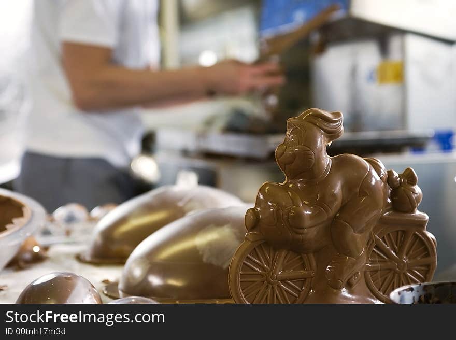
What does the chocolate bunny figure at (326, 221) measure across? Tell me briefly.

Maybe 19.0 cm.

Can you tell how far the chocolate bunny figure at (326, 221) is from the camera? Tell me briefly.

About 95.0 cm.

